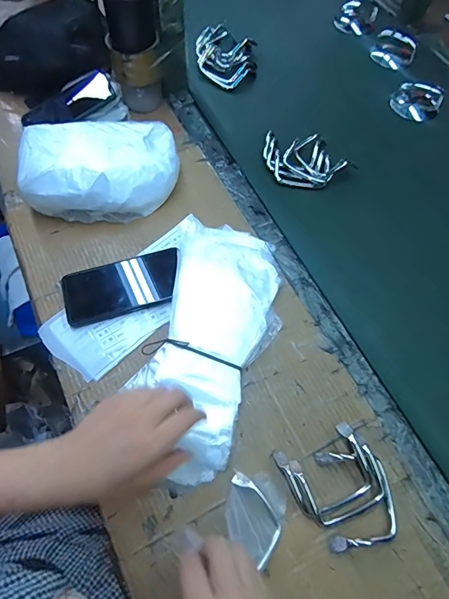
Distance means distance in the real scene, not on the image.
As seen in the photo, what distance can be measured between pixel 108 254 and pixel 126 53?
12.65 inches

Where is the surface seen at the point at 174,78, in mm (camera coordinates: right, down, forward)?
(-85, -375, 658)

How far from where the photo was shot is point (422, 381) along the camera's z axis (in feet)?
1.996

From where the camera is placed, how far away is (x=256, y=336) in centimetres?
48.4

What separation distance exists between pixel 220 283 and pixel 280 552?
1.003 feet

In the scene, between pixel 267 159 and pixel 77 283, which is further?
pixel 267 159

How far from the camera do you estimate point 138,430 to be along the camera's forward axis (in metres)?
0.328

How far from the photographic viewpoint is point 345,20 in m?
0.807

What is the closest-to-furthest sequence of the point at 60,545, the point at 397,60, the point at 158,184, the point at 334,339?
the point at 60,545 < the point at 334,339 < the point at 158,184 < the point at 397,60

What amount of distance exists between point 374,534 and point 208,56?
31.38 inches

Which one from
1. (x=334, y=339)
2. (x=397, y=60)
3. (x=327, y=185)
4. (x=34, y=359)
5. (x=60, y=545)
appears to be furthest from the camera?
(x=34, y=359)

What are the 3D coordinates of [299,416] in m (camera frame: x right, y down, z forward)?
(0.089, 0.140, 0.464)

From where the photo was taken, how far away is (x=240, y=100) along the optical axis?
70.1cm

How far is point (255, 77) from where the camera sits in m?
0.732

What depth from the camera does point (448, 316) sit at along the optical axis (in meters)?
0.628

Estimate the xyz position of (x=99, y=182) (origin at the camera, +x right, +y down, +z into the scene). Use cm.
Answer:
(-17.2, -16.1, 53.2)

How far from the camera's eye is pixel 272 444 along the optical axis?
1.474 ft

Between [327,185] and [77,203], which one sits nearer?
[77,203]

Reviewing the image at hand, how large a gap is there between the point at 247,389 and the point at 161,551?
193 millimetres

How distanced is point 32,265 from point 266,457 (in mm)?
407

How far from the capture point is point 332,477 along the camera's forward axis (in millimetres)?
433

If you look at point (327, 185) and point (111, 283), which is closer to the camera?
point (111, 283)

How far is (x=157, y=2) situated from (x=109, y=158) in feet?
0.796
